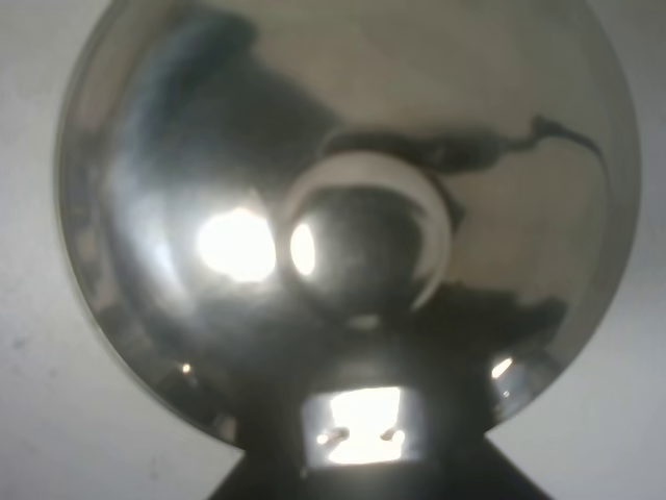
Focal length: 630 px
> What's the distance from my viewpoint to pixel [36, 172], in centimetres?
17.0
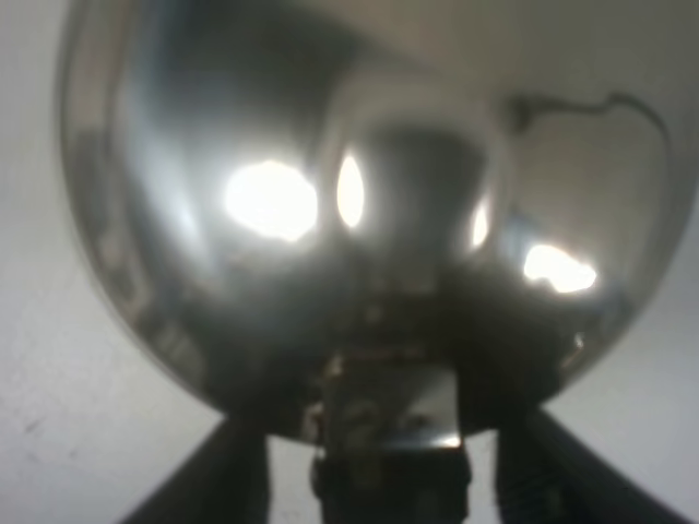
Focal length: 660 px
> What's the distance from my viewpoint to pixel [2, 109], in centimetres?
15.9
